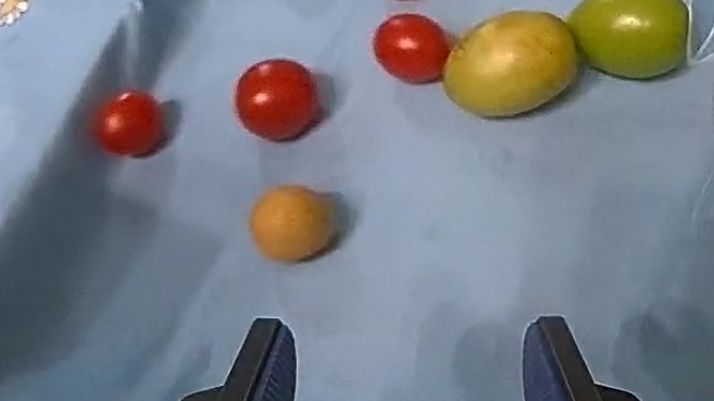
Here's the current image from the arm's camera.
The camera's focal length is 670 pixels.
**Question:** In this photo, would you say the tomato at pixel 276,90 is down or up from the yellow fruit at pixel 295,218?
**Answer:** up

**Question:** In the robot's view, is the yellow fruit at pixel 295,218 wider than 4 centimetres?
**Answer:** no

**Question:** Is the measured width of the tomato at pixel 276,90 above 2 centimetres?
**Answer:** yes

